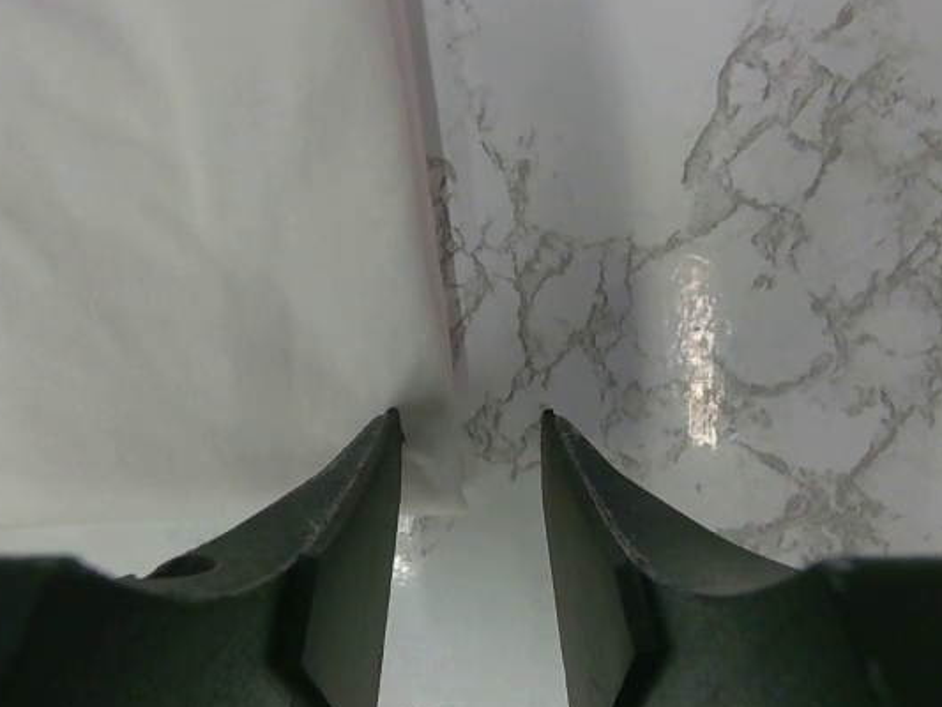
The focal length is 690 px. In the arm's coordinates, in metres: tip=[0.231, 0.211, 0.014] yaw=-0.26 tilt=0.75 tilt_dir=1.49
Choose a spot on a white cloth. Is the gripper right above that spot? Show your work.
White cloth: at (177, 294)
Spot straight below the gripper: (475, 424)
Gap right in the picture ≈ -0.068 m
Gap up in the picture ≈ 0.030 m
Picture right, in the arm's axes = (cos(yaw), sin(yaw)) = (cos(-0.26), sin(-0.26)) = (0.966, -0.257)
Picture up, in the arm's axes = (-sin(yaw), cos(yaw)) = (0.257, 0.966)
Move = gap right × picture right + gap up × picture up = -0.068 × (0.966, -0.257) + 0.030 × (0.257, 0.966) = (-0.058, 0.046) m
New position = tip + move = (0.231, 0.211) + (-0.058, 0.046) = (0.173, 0.257) m
Distance to move = √((-0.058)² + 0.046²) = 0.074 m
Lined up (within 0.02 m)? 0.074 ≥ 0.02, so no
